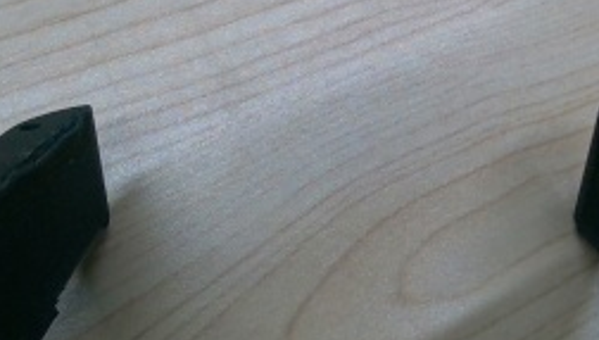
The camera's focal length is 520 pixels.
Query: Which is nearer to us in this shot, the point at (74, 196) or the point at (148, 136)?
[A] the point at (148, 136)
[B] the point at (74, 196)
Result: B
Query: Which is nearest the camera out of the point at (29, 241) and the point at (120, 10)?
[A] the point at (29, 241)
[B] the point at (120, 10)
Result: A
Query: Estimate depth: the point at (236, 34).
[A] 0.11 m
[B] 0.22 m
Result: A
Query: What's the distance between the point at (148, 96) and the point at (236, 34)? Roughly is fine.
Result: 0.02 m
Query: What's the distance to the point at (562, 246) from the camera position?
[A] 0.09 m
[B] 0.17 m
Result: A
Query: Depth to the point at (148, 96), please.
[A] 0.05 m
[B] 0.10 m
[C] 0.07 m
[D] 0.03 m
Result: B
